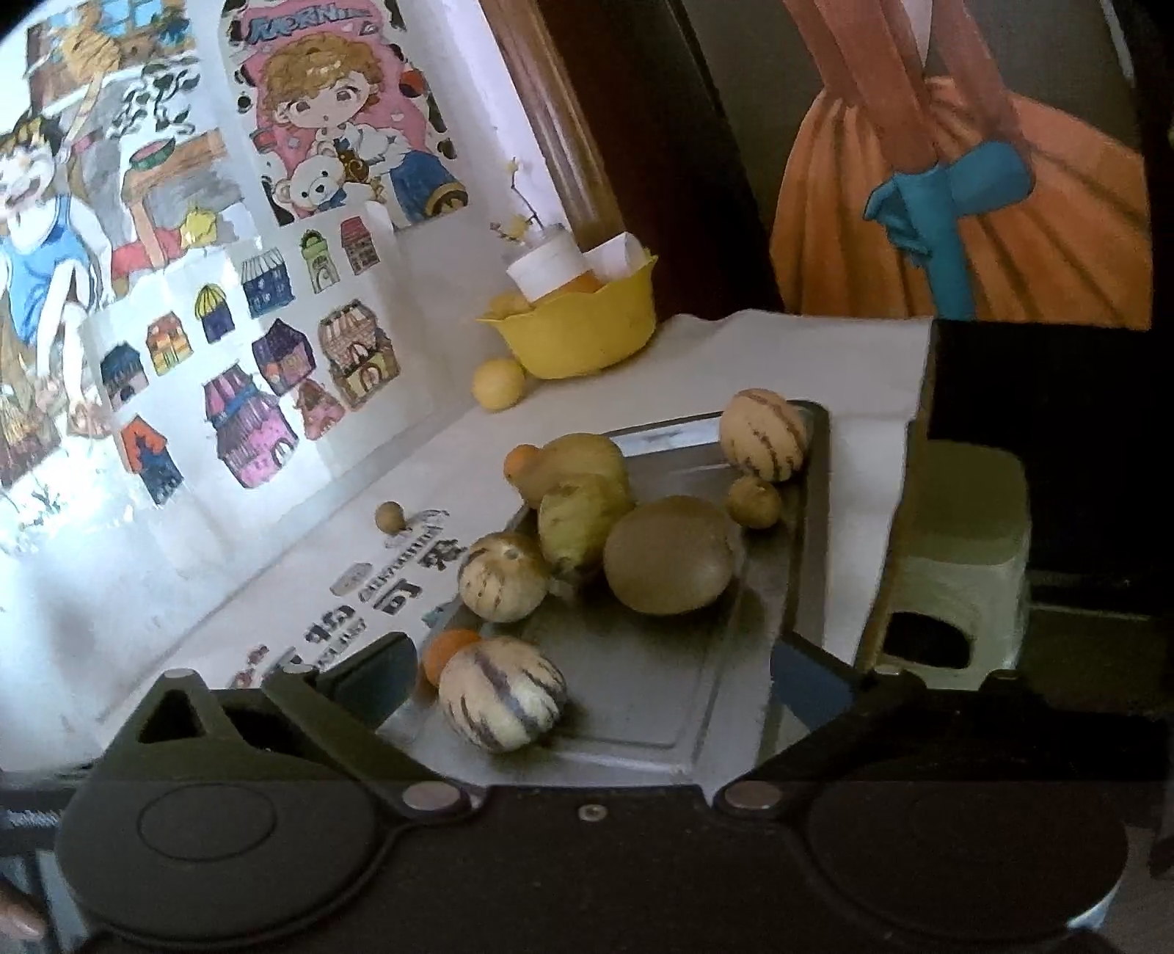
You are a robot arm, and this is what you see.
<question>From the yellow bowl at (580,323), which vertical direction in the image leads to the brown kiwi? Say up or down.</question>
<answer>down</answer>
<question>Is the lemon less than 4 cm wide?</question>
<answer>nope</answer>
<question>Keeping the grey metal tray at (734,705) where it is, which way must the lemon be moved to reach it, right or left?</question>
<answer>right</answer>
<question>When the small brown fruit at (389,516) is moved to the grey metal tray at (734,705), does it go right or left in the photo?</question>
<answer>right</answer>
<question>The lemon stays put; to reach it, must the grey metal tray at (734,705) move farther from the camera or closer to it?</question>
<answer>farther</answer>
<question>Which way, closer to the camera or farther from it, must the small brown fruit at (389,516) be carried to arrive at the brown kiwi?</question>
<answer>closer</answer>
